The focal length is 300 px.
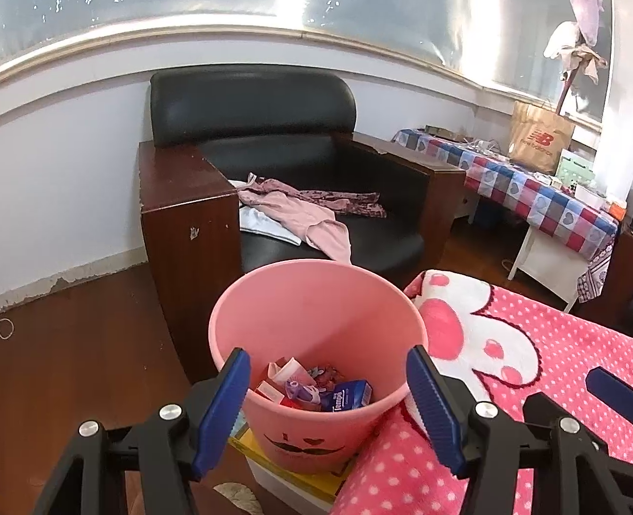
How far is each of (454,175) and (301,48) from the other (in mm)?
834

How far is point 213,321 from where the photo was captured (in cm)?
28.9

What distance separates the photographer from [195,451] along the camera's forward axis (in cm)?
6.3

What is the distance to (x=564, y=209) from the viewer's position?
3.225 ft

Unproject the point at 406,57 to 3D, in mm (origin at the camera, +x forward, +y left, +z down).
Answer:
(1323, -464, -1081)

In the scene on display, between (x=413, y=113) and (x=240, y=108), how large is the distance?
3.887ft

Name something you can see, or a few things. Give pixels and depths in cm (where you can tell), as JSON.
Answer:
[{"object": "pink bin", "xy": [317, 315], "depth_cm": 43.3}, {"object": "blue tissue pack", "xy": [347, 396], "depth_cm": 39.3}, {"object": "black armchair", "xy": [283, 176]}, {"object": "paper bag", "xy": [539, 142], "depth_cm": 126.9}, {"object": "checked cloth", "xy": [519, 186], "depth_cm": 115.4}]

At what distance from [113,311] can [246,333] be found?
924 mm

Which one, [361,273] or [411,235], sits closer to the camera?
[361,273]

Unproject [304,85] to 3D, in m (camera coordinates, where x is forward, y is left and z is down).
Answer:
(1.062, 0.055, -0.677)

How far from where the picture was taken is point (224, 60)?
0.945 m

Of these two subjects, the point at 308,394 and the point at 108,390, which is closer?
the point at 308,394

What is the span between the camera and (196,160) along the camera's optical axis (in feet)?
2.314

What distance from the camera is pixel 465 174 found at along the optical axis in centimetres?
87.1

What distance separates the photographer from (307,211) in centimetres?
81.9

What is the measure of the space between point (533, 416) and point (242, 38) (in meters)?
1.300

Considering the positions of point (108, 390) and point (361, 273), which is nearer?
point (361, 273)
